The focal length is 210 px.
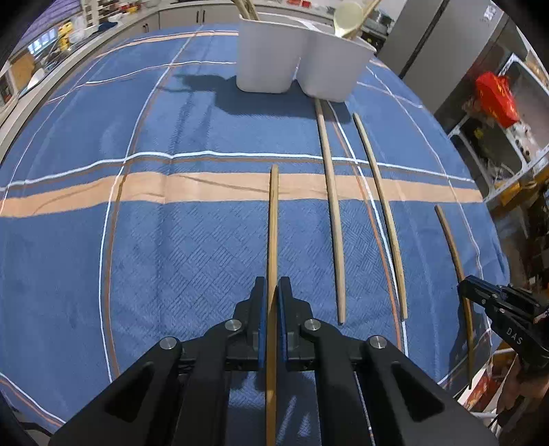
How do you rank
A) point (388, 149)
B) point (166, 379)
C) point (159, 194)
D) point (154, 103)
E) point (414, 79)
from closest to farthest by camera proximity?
1. point (166, 379)
2. point (159, 194)
3. point (154, 103)
4. point (388, 149)
5. point (414, 79)

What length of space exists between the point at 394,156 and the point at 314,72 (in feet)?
0.449

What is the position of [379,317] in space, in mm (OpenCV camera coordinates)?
(78, 66, 133)

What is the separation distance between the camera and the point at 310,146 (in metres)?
0.185

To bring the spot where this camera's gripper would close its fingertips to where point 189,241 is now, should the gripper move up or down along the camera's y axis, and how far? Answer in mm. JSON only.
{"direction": "up", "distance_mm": 27}

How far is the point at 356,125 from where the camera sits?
0.719ft

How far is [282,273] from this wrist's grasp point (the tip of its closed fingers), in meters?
0.009

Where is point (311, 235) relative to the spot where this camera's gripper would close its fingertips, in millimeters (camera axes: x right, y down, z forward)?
(27, -30, 18)

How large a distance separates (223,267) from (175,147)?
11.1 centimetres

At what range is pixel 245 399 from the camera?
0.318 feet

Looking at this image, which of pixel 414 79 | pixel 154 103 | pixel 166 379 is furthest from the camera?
pixel 414 79

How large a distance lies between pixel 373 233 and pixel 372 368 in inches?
4.94

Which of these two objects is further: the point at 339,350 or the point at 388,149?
the point at 388,149

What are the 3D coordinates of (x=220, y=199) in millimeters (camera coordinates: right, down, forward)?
(-38, -21, 146)

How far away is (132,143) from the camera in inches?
5.93

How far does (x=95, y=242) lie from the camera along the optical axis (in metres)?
0.113

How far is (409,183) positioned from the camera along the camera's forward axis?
0.650 ft

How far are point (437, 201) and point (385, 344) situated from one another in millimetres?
226

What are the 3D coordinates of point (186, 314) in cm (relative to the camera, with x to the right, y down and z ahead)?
(-5.2, 5.2, 11.2)

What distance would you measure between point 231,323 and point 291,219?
9.0 centimetres

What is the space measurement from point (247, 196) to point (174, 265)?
70mm

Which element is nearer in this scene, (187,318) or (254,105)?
(187,318)

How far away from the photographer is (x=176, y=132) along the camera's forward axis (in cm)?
16.3

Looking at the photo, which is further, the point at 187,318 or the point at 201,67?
the point at 201,67

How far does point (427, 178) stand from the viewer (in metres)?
0.213

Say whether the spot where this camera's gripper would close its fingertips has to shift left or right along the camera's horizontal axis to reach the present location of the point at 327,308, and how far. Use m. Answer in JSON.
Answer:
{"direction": "right", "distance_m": 0.036}

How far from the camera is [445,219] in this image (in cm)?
18.9
